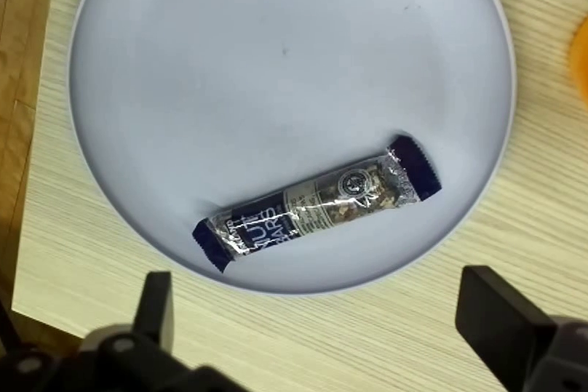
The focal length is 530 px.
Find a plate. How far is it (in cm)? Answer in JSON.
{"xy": [247, 90], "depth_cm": 32.6}
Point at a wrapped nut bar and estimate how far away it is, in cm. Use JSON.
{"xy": [316, 205], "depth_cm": 33.8}
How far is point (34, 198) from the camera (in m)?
0.42
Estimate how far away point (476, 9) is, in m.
0.27
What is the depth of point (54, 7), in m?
0.33
